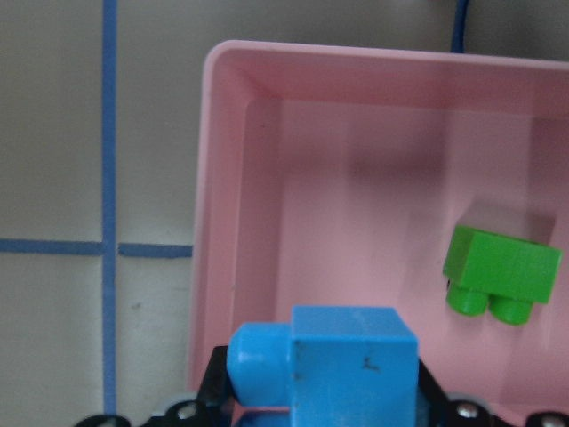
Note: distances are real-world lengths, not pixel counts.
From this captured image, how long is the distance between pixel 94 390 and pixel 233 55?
0.279m

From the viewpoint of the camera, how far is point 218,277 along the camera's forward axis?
25.7 centimetres

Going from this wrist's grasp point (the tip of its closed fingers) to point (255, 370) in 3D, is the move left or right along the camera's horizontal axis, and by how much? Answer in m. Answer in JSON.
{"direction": "left", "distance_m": 0.022}

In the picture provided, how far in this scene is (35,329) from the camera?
31.9 cm

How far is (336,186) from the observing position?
30.2 cm

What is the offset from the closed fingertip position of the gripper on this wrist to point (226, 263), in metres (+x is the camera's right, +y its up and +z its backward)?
(-0.054, 0.024, -0.122)

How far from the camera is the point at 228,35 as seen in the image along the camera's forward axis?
292 millimetres

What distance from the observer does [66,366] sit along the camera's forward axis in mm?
322

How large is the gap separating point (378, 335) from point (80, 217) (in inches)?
10.38

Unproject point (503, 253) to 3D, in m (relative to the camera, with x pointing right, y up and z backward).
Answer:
(0.143, -0.026, -0.272)

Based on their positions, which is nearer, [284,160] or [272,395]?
[272,395]

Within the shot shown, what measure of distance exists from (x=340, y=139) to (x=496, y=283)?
14.5cm

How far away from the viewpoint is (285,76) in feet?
0.779

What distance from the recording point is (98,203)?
307mm

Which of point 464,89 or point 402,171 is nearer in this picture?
point 464,89

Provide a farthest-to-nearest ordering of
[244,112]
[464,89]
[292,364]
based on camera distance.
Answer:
[244,112], [464,89], [292,364]

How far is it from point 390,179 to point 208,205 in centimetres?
14.9

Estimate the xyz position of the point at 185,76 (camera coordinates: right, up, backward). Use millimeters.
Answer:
(-73, 100, -296)

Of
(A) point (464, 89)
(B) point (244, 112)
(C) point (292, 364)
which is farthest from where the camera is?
(B) point (244, 112)

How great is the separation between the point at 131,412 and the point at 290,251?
0.182 m

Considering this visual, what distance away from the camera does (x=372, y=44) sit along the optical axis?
292 mm

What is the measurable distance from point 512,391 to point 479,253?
132 millimetres

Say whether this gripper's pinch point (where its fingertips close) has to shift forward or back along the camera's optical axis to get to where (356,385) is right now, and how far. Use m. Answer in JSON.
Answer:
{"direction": "back", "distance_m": 0.042}

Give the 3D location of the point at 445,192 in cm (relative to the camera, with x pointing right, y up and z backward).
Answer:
(11.6, 1.7, -30.2)

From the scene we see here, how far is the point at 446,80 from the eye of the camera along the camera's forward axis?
22.4cm

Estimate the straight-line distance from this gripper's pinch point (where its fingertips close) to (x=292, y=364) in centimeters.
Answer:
4.6
